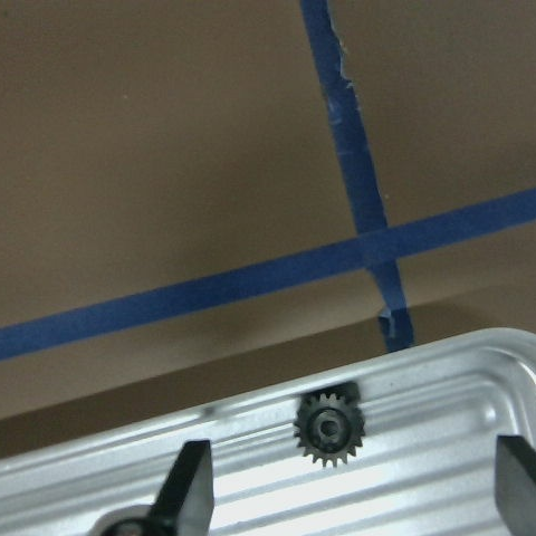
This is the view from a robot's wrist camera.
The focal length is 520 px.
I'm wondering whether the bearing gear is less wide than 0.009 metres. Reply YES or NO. NO
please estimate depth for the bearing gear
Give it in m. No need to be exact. Close to 0.16 metres.
